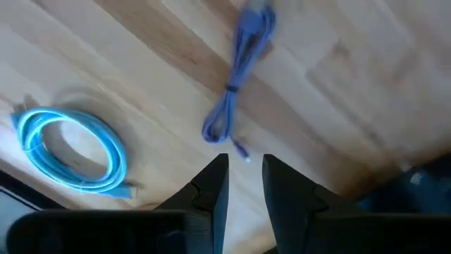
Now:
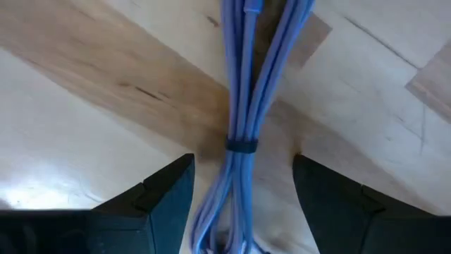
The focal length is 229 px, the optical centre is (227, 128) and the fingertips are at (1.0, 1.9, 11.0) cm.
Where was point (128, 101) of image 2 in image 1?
[184, 63]
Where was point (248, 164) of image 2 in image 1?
[235, 98]
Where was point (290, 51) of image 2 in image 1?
[258, 53]
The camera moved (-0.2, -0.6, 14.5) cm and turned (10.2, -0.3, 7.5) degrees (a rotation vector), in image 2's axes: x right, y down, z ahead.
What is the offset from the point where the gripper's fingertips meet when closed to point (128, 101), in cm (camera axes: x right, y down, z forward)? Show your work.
Match in image 1: (184, 63)
Lens distortion: small
Without the rotation = (184, 63) rotated by (-10.2, 0.3, -7.5) degrees = (181, 111)
Shift in x = 181 - 128 = 53 px
Pixels from centre = 181 - 227 = -46 px
Depth = (focal length · move right - pixels from centre · move ahead) / shift = (229 · (-0.2) - (-46) · 14.5) / 53 = (-45.8 - (-667)) / 53 = 621.2 / 53 = 11.7 cm
Right of the camera = (x - centre x) · depth / focal length = (128 - 227) · 11.7 / 229 = -5.1 cm
Down from the camera = (y - centre y) · depth / focal length = (101 - 128) · 11.7 / 229 = -1.4 cm
Offset = (right, down, depth) - fingertips = (-5.1, -1.4, 11.7) - (1.0, 1.9, 11.0) = (-6.1, -3.3, 0.7) cm
Would closing now pinch that exact spot? no
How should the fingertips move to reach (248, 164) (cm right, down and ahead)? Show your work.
Match in image 1: (235, 98)
Lens distortion: small
Without the rotation = (235, 98) rotated by (-10.2, 0.3, -7.5) degrees = (235, 138)
Shift in y = 138 - 164 = -26 px
Pixels from centre = 138 - 128 = 10 px
Depth = (focal length · move down - pixels from centre · move ahead) / shift = (229 · (-0.6) - 10 · 14.5) / (-26) = (-137.4 - 145) / (-26) = -282.4 / (-26) = 10.9 cm
Right of the camera = (x - centre x) · depth / focal length = (248 - 227) · 10.9 / 229 = 1.0 cm
Down from the camera = (y - centre y) · depth / focal length = (164 - 128) · 10.9 / 229 = 1.7 cm
Offset = (right, down, depth) - fingertips = (1.0, 1.7, 10.9) - (1.0, 1.9, 11.0) = (0.0, -0.2, -0.1) cm
Would closing now pinch that exact spot? yes
